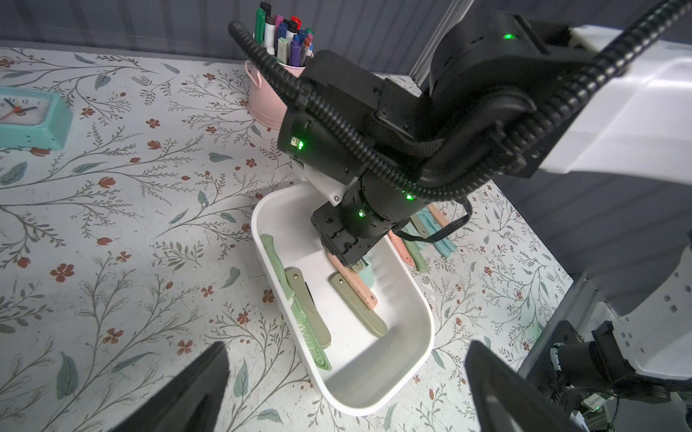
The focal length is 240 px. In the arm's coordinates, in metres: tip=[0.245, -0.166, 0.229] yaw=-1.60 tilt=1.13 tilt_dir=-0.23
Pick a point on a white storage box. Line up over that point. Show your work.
White storage box: at (373, 363)
Spot straight below the gripper: (266, 383)
Error right in the image ≈ 0.128 m
Error up in the image ≈ 0.022 m
Image right, in the arm's axes = (cos(yaw), sin(yaw)) = (cos(-1.60), sin(-1.60)) = (-0.029, -1.000)
Image up, in the arm's axes = (-sin(yaw), cos(yaw)) = (1.000, -0.029)
Move = error right · image right + error up · image up = 0.128 · (-0.029, -1.000) + 0.022 · (1.000, -0.029) = (0.018, -0.129) m
Target = tip + move = (0.245, -0.166) + (0.018, -0.129) = (0.263, -0.295) m
Distance to move = √(0.018² + (-0.129)²) = 0.130 m
Lined up before moving (within 0.02 m)? 0.130 ≥ 0.02, so no
